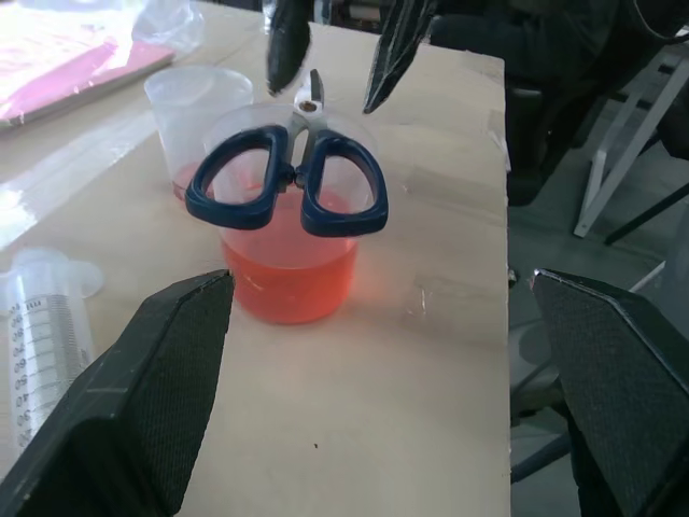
Along the camera's viewing axis, point column 566, row 305 is 8.7 centimeters out.
How much farther point column 391, row 323 is than point column 299, row 116 from the camera: 6.7 centimeters.
The camera is separated from the larger cup near column 289, row 282 by 23.0 centimeters.
